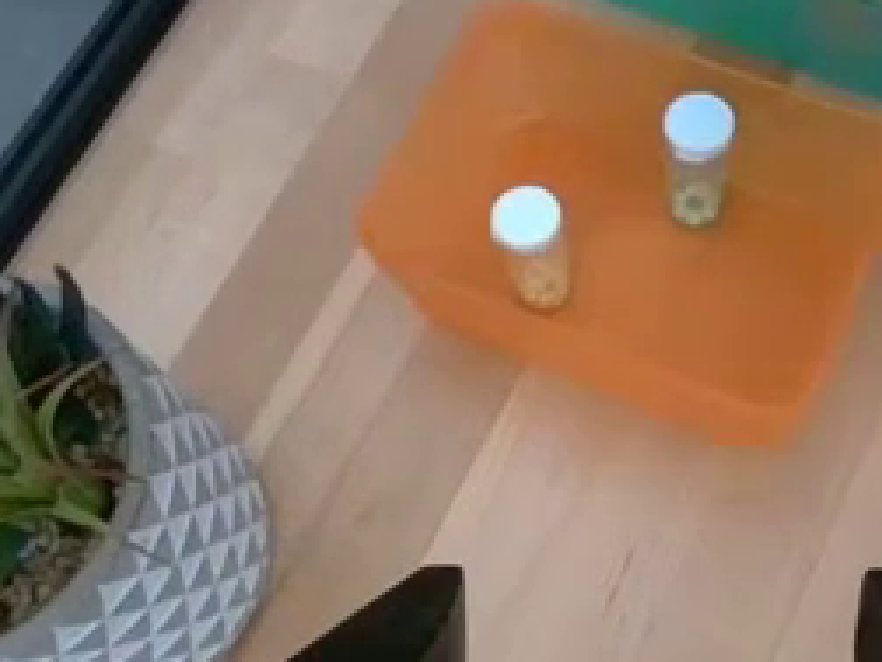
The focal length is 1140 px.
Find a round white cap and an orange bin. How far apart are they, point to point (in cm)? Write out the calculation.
Round white cap: at (698, 117), depth ~ 43.7 cm
Orange bin: at (698, 327), depth ~ 47.6 cm
Offset in the image plane ~ 7.7 cm
Depth offset = 47.6 - 43.7 = 3.9 cm
Straight-line distance = sqrt(offset in the image plane**2 + depth offset**2) = sqrt(7.7**2 + 3.9**2) = 8.6 cm
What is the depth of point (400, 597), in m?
0.101
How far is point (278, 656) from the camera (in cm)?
44.7
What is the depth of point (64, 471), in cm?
32.8
